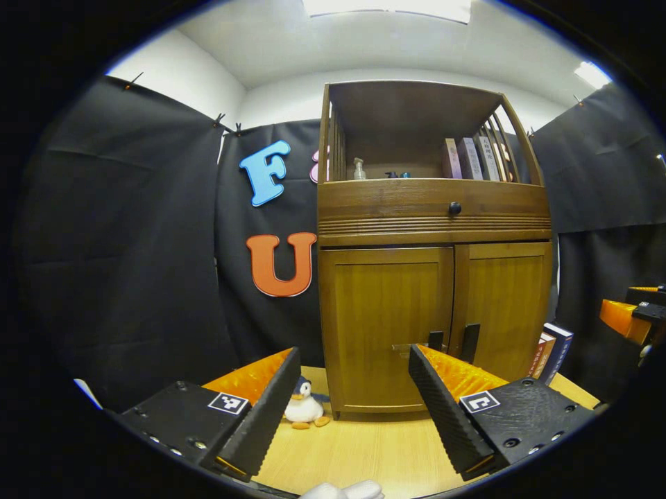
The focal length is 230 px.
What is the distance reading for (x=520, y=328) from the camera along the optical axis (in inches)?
14.06

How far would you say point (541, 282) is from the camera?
343mm

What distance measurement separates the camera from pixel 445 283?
1.325 ft

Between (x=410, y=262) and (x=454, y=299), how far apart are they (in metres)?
0.133

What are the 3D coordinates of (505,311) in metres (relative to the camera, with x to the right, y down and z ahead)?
(0.384, 0.161, 0.372)

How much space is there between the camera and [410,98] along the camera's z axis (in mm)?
517

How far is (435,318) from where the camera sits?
1.339 ft

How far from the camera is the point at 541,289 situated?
34.2cm

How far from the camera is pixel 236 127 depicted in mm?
992

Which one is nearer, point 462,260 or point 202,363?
point 462,260

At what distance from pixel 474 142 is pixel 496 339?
724 mm

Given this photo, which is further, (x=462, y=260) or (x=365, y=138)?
(x=365, y=138)

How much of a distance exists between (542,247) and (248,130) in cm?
134.9

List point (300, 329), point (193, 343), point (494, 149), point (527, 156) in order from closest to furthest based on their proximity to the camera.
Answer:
point (527, 156) < point (494, 149) < point (193, 343) < point (300, 329)

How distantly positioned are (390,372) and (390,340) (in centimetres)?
10.4

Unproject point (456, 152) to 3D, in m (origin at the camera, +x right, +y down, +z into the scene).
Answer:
(0.394, -0.365, 0.580)

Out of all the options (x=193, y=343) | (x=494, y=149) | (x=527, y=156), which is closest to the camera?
(x=527, y=156)

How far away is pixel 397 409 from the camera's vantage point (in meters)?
0.435

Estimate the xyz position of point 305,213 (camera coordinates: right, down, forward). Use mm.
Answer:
(-119, -176, 932)

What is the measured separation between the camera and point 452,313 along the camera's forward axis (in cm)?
40.2

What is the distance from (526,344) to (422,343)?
300 millimetres

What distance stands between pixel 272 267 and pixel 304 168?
0.518m

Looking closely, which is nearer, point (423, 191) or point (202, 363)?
point (423, 191)
